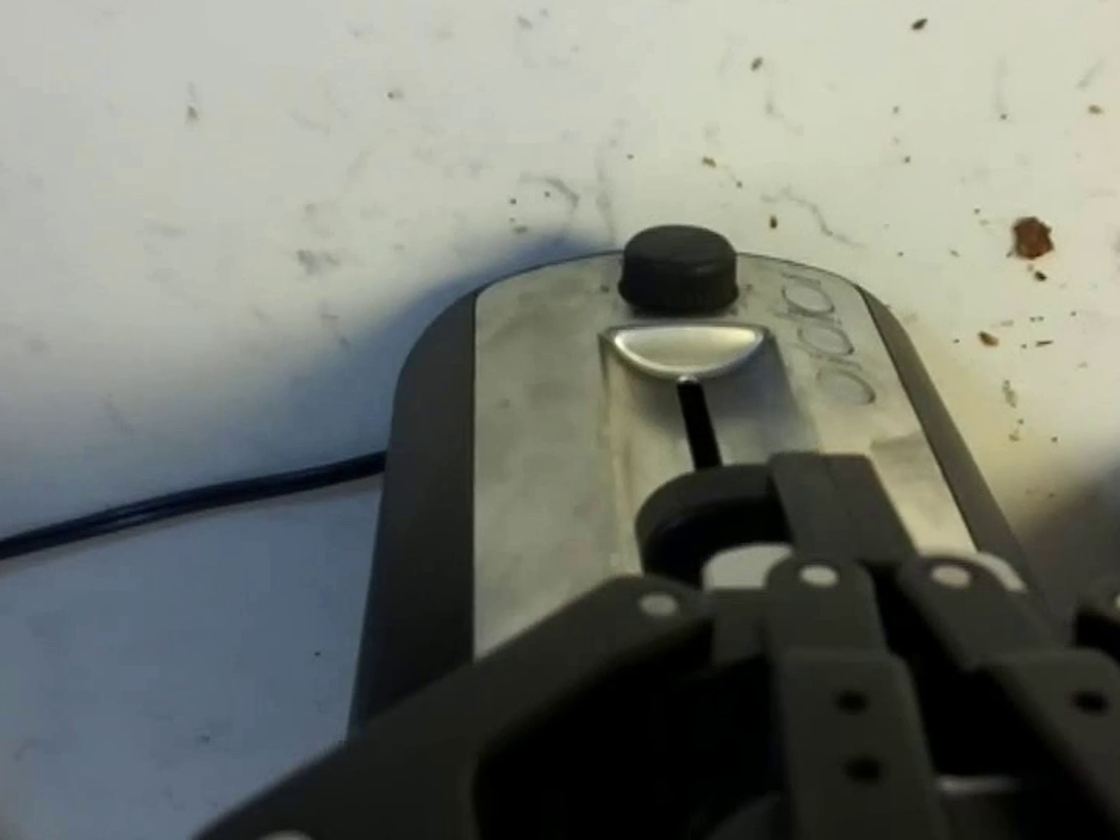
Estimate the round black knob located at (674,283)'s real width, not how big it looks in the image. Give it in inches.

1.1 inches

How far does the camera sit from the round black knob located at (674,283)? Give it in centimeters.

27.0 centimeters

